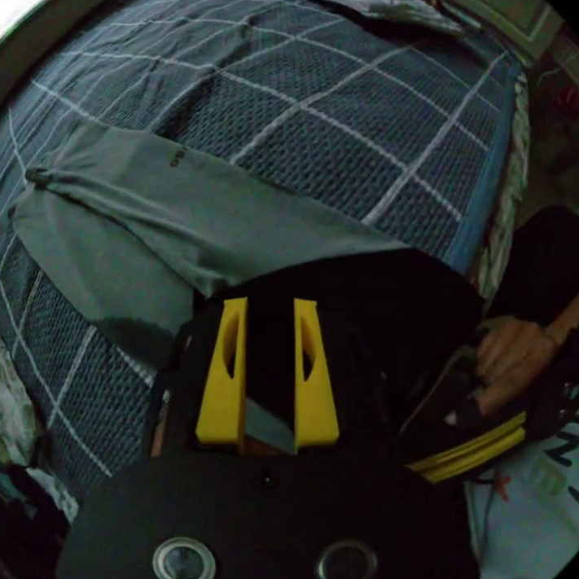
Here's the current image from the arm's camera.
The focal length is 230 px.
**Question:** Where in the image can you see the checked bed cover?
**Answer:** (332,125)

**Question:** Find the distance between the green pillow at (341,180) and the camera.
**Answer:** Not found.

